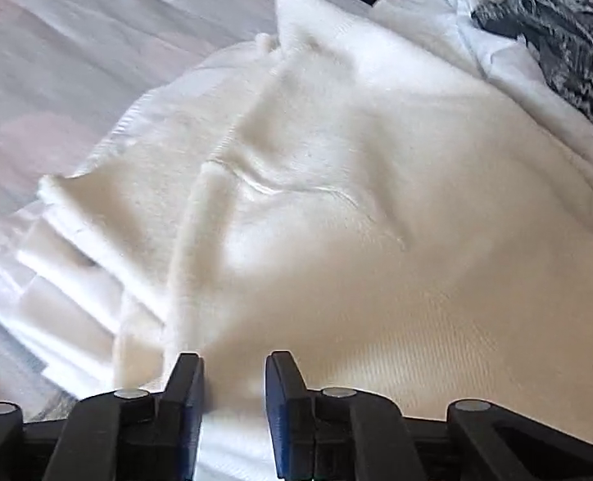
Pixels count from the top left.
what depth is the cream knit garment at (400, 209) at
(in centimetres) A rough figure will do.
21 centimetres.
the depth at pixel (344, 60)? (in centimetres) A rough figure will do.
29 centimetres.
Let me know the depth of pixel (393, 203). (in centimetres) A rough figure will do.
21 centimetres.
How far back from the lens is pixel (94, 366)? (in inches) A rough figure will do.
7 inches.
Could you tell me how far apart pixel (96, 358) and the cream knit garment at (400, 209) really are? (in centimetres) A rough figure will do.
11 centimetres.
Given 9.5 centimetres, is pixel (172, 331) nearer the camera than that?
No.
